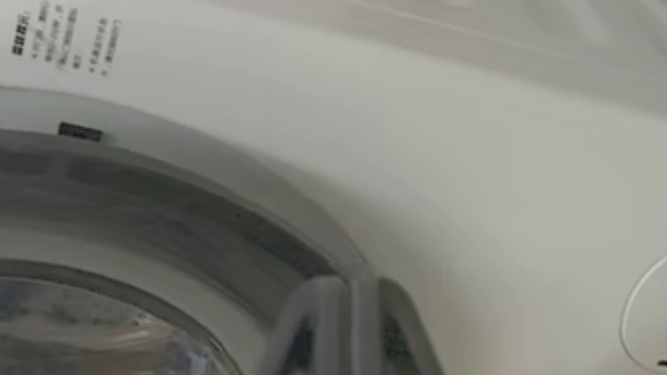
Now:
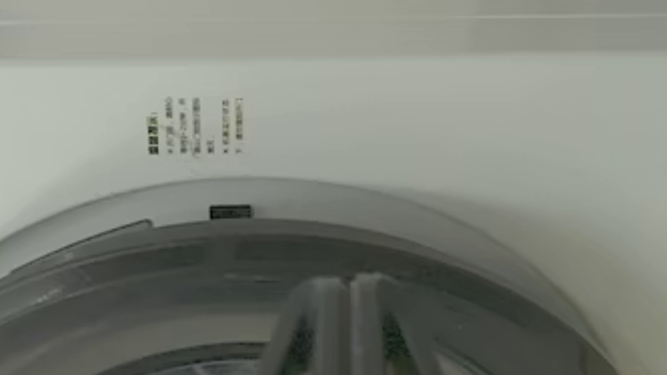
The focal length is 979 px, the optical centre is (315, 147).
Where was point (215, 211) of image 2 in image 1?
[64, 128]
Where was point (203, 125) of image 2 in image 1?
[74, 38]
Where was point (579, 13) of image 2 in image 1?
[458, 24]
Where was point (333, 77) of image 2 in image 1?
[215, 24]
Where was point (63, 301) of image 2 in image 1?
out of view
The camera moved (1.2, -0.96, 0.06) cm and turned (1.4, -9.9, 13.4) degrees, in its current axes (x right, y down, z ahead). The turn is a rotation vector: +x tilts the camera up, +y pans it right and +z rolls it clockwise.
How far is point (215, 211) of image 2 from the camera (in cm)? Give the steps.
Same point in image 1: (64, 128)
Lens distortion: small
With the camera's turn undone = (64, 128) rotated by (-1.4, 9.9, -13.4) degrees = (242, 190)
Shift in x = 242 − 215 = 27 px
Pixels from centre = 242 − 315 = -73 px
Depth = (focal length × move right − pixels from centre × move ahead) / shift = (979 × 1.2 − (-73) × 0.06) / 27 = (1174.8 − (-4.38)) / 27 = 1179.18 / 27 = 43.7 cm
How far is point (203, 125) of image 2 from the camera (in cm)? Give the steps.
Same point in image 1: (74, 38)
Lens distortion: small
With the camera's turn undone = (74, 38) rotated by (-1.4, 9.9, -13.4) degrees = (231, 102)
Shift in x = 231 − 203 = 28 px
Pixels from centre = 231 − 315 = -84 px
Depth = (focal length × move right − pixels from centre × move ahead) / shift = (979 × 1.2 − (-84) × 0.06) / 28 = (1174.8 − (-5.04)) / 28 = 1179.84 / 28 = 42.1 cm
